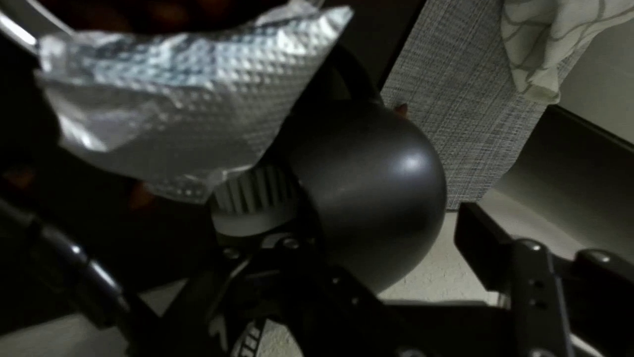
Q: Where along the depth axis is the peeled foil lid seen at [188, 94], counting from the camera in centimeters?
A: The camera is 8.3 centimetres from the peeled foil lid seen at [188, 94].
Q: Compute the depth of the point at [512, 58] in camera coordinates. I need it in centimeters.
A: It's about 31.0 centimetres away.
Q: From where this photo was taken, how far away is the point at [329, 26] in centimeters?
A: I'd estimate 9.6 centimetres.
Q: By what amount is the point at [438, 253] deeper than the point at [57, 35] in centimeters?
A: Roughly 29.5 centimetres farther from the camera.
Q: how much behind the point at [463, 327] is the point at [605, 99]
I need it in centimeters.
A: My estimate is 40.2 centimetres.
